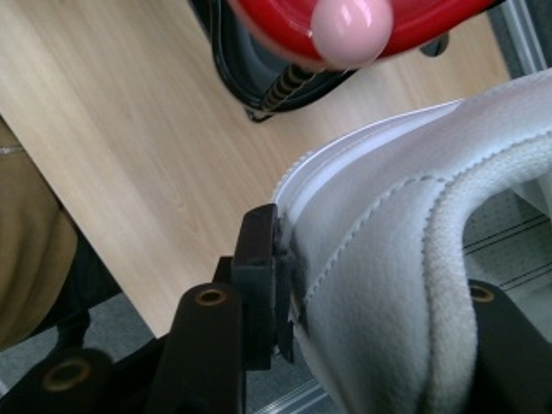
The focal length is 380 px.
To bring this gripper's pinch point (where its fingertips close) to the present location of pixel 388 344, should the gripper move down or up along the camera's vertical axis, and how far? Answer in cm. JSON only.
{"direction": "down", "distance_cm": 1.8}

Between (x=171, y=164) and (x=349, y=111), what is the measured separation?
23.7 cm

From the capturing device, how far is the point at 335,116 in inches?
19.15

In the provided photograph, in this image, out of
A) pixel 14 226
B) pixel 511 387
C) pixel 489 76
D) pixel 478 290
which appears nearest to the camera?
pixel 511 387

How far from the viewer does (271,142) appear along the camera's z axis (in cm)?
48.2

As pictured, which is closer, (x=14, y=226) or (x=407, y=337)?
(x=407, y=337)

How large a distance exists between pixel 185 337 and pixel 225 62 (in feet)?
1.121

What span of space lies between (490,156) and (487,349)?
0.110 ft

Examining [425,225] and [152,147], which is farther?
[152,147]

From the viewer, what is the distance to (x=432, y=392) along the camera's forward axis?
5.9 centimetres

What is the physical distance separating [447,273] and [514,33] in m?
0.625

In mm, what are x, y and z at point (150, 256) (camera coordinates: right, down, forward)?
(-159, 63, 483)

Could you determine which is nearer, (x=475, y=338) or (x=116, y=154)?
(x=475, y=338)

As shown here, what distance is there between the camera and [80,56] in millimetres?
439

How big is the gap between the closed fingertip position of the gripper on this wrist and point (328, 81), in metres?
0.290

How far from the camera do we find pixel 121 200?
468 millimetres

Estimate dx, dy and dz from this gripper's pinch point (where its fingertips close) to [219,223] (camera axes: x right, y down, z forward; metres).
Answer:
(-0.085, 0.015, 0.378)

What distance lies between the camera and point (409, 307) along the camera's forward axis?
6.3 centimetres

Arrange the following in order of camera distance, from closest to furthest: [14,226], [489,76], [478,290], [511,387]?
[511,387]
[478,290]
[14,226]
[489,76]

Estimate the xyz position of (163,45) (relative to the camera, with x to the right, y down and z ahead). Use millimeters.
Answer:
(-134, -192, 449)

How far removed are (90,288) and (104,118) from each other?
267 mm

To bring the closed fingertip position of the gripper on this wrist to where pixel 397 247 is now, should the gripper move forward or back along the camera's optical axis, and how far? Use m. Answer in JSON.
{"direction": "back", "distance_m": 0.045}

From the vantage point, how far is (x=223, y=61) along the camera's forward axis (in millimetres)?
362

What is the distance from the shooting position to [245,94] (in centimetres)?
37.1

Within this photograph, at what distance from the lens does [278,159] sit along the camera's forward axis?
0.487 metres

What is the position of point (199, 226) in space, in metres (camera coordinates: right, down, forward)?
(-0.098, 0.025, 0.486)
